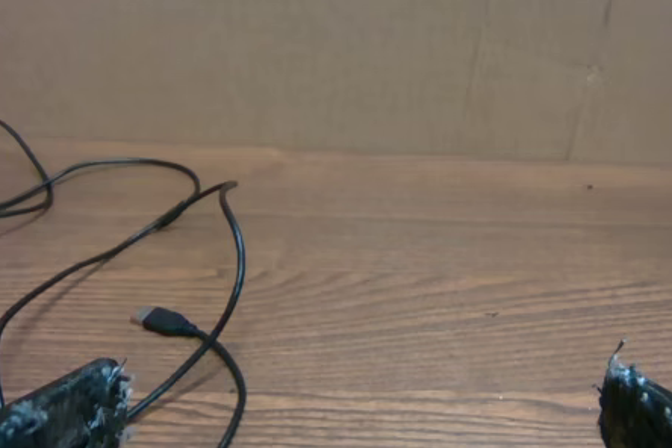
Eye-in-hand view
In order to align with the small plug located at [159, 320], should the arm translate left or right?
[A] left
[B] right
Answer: A
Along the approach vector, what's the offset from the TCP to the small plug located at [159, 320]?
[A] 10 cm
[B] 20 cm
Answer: B
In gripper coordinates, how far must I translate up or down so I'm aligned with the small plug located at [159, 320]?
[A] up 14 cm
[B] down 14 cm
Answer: B
